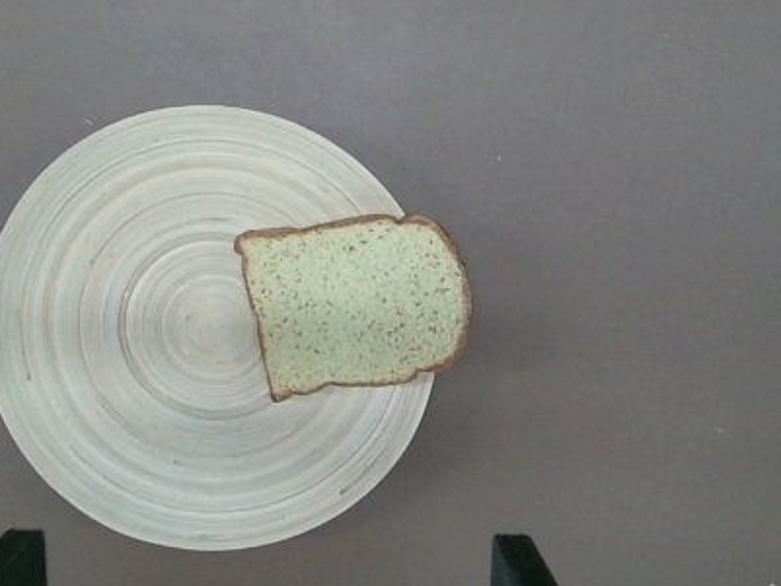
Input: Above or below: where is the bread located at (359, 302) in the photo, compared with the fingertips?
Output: The bread located at (359, 302) appears above the fingertips in the photo.
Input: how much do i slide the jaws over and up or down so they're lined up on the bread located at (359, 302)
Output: Go 35 mm to the right and 10 mm up.
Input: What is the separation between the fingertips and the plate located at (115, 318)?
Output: Approximately 377 mm.
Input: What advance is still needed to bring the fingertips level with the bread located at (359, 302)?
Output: About 319 mm.
